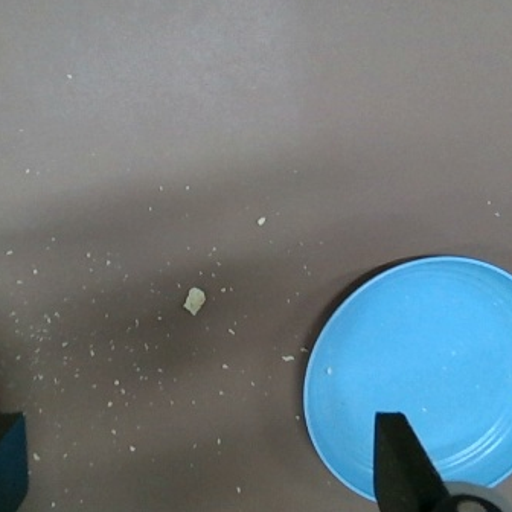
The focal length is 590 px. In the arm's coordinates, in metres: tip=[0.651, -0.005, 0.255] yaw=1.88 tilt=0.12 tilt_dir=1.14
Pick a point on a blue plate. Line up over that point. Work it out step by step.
Blue plate: pixel (445, 343)
Where the gripper would land: (192, 227)
Error right in the picture ≈ 0.191 m
Error up in the picture ≈ -0.097 m
Picture right, in the arm's axes = (cos(yaw), sin(yaw)) = (cos(1.88), sin(1.88)) = (-0.304, 0.953)
Picture up, in the arm's axes = (-sin(yaw), cos(yaw)) = (-0.953, -0.304)
Move = error right × picture right + error up × picture up = 0.191 × (-0.304, 0.953) + (-0.097) × (-0.953, -0.304) = (0.034, 0.212) m
Target = tip + move = (0.651, -0.005) + (0.034, 0.212) = (0.685, 0.207) m
Length of the move = √(0.034² + 0.212²) = 0.215 m
Lined up already (within 0.02 m)? 0.215 ≥ 0.02, so no
